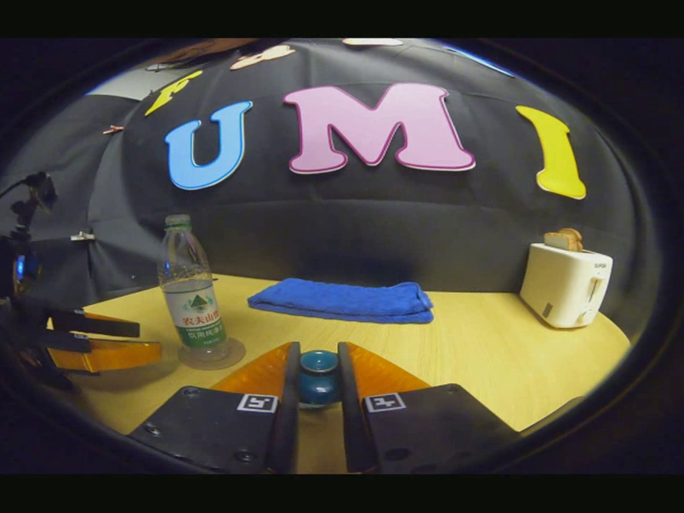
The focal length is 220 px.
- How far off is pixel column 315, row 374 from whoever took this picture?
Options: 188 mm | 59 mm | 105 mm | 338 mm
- 105 mm
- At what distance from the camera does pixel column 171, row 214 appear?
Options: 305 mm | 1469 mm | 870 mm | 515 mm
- 515 mm
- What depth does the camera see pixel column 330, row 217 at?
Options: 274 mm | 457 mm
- 457 mm
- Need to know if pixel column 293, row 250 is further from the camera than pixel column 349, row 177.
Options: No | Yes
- Yes
